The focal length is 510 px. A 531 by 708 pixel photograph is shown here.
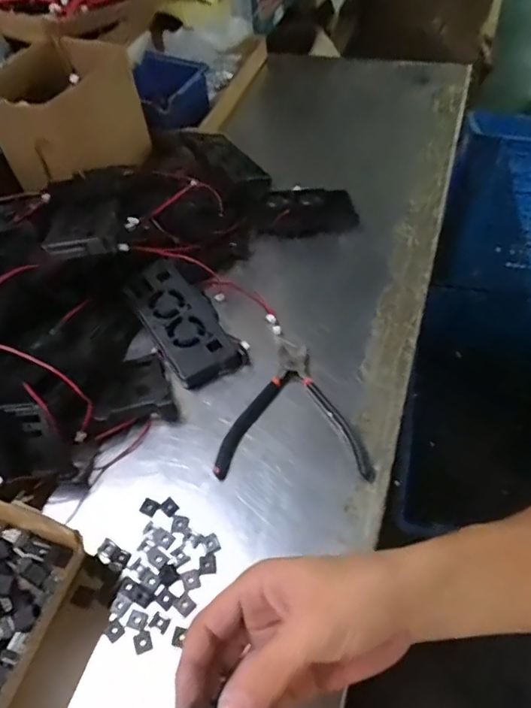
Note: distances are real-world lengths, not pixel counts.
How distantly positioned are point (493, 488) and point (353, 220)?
84.1 centimetres

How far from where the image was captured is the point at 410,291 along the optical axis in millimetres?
540

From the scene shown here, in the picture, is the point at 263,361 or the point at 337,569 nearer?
the point at 337,569

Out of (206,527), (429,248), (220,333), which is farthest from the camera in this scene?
(429,248)

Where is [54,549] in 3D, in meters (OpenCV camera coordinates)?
(-0.157, 0.146, 0.380)

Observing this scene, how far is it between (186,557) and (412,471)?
36.88 inches

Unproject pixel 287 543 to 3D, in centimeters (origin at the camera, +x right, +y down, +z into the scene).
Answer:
(1.7, 14.5, 38.9)

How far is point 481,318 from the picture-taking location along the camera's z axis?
4.041 feet

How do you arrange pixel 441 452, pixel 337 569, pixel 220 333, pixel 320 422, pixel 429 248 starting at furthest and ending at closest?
1. pixel 441 452
2. pixel 429 248
3. pixel 220 333
4. pixel 320 422
5. pixel 337 569

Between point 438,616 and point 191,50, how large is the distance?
2.762ft

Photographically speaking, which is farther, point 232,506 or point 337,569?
point 232,506

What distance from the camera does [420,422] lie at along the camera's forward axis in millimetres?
1182

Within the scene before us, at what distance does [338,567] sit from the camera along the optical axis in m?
0.273

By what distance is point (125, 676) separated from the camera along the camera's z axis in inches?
13.82

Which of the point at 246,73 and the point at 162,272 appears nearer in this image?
the point at 162,272

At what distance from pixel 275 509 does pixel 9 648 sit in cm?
20.2

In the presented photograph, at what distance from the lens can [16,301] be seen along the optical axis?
466 mm

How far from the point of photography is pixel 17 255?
485mm

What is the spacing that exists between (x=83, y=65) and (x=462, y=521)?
119.8 centimetres

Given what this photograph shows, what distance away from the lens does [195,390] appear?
0.480 metres

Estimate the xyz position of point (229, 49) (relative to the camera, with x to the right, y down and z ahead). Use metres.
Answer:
(-0.066, -0.548, 0.921)

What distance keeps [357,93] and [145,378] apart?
708 mm

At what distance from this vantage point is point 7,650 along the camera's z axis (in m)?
0.336
